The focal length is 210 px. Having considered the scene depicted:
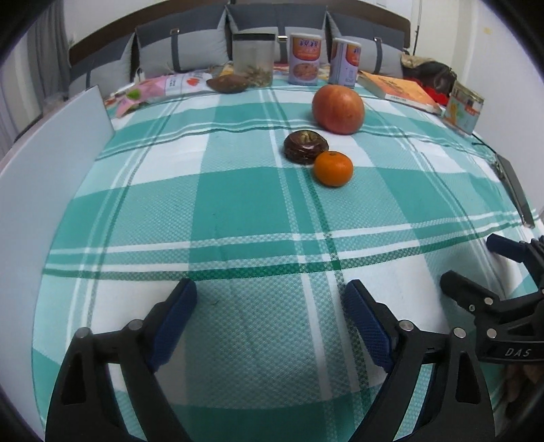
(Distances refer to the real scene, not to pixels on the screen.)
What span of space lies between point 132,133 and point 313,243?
0.309m

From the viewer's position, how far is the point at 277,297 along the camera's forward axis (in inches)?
4.47

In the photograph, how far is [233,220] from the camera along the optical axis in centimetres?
14.7

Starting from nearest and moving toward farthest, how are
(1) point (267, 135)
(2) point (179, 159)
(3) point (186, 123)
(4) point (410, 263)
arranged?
1. (4) point (410, 263)
2. (2) point (179, 159)
3. (1) point (267, 135)
4. (3) point (186, 123)

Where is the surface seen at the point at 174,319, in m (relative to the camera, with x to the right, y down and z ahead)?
(-0.043, 0.042, 0.081)

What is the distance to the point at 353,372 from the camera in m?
0.085

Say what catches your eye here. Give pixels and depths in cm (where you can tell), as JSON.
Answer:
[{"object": "pale white flat panel", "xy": [51, 177]}, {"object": "pink printed packet", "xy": [170, 85], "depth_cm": 30.9}, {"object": "green-and-white checked tablecloth", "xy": [238, 211], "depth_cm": 15.2}]

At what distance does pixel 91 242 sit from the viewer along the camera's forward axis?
133mm

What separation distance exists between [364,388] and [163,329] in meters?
0.105

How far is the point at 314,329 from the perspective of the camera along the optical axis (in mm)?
102

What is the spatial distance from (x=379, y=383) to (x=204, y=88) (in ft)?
1.533

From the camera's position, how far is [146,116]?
11.48 inches

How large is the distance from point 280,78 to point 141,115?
0.314m

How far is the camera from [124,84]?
31.90 inches

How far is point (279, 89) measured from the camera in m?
0.338

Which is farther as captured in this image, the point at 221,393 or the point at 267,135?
the point at 267,135

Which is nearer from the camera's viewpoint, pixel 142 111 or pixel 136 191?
pixel 136 191

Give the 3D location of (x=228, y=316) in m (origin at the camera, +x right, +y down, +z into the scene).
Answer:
(-0.022, 0.050, 0.106)
